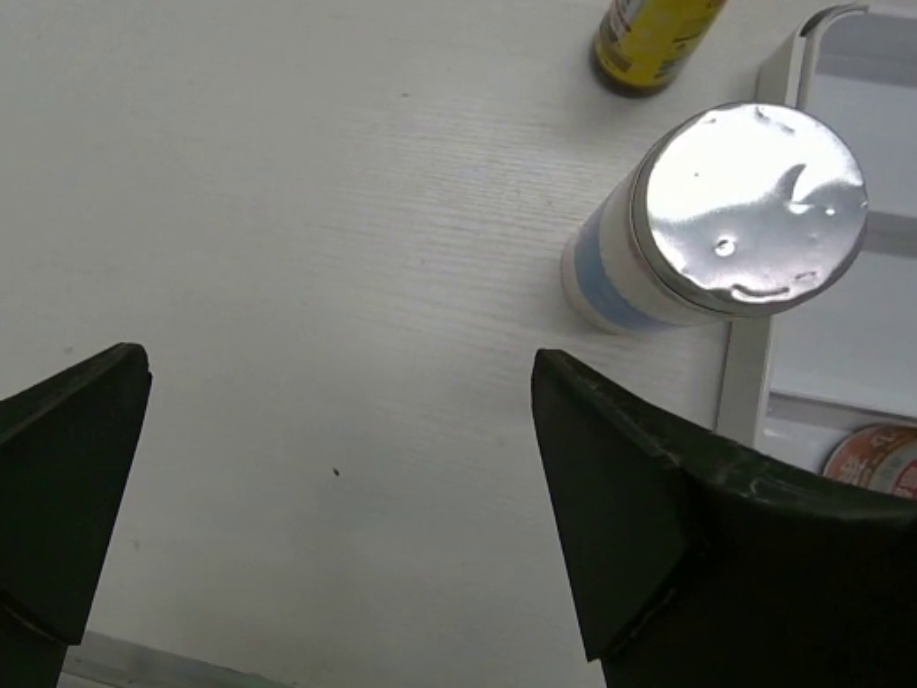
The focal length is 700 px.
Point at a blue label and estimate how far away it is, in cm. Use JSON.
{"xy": [598, 291], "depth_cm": 26.3}
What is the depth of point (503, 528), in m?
0.321
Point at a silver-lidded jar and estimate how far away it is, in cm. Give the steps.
Location: (739, 217)
Opposite edges: (698, 115), (725, 318)
Size in the image = √((725 − 698)² + (318 − 115)²) = 205 px
Actual size ≈ 5.5 cm
Depth = focal length × actual size ÷ size in the image = 700 × 5.5 ÷ 205 = 18.8 cm
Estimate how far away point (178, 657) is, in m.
0.335
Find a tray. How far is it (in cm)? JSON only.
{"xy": [822, 371], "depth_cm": 30.5}
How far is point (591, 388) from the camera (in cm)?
11.5
